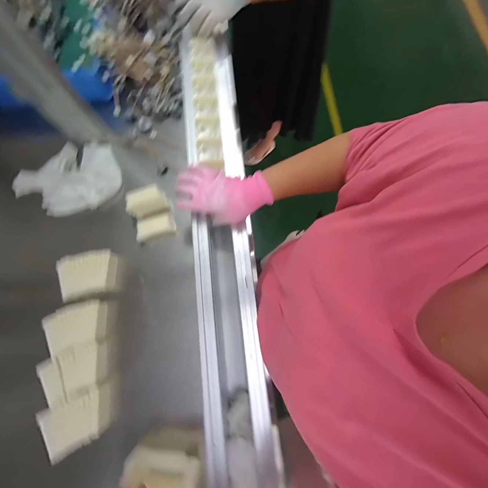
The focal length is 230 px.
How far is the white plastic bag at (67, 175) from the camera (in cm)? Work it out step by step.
Endpoints: (13, 181), (123, 181)
Real span ≈ 27.6 cm
Span in the image = 123 - 13 = 110 px
Depth = focal length · real span / span in the image = 230 · 27.6 / 110 = 57.7 cm
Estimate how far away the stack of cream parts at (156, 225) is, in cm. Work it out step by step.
Endpoints: (136, 236), (176, 224)
Real span ≈ 10.0 cm
Span in the image = √((176 - 136)² + (236 - 224)²) = 42 px
Depth = focal length · real span / span in the image = 230 · 10.0 / 42 = 54.8 cm
